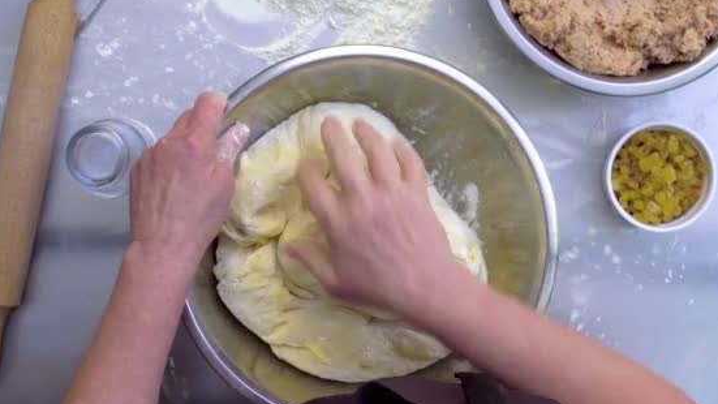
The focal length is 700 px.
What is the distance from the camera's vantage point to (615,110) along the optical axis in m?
0.78

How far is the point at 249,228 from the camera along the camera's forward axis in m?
0.66

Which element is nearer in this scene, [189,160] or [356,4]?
[189,160]

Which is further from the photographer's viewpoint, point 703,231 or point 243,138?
point 703,231

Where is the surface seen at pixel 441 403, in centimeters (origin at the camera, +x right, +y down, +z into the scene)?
(6, 14, 50)

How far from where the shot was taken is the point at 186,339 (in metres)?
0.76

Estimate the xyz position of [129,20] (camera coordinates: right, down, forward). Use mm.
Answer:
(-251, -199, 758)

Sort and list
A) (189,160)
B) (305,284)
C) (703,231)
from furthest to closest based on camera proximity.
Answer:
(703,231), (305,284), (189,160)

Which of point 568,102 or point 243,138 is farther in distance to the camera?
point 568,102

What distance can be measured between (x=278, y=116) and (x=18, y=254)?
11.9 inches

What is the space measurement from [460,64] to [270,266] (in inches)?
12.1

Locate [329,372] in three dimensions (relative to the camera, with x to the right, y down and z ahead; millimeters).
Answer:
(-30, 170, 700)

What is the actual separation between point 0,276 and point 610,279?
2.15 feet

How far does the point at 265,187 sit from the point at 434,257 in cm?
18

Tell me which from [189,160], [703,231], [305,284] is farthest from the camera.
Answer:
[703,231]

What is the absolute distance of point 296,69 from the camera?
644mm

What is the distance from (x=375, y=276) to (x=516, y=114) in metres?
0.30

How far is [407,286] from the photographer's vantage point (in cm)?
58

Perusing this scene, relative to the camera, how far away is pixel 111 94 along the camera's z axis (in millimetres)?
759

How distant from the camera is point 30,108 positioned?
70 centimetres

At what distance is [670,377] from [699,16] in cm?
40

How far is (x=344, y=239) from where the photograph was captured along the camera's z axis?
1.94ft

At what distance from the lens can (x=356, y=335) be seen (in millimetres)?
690
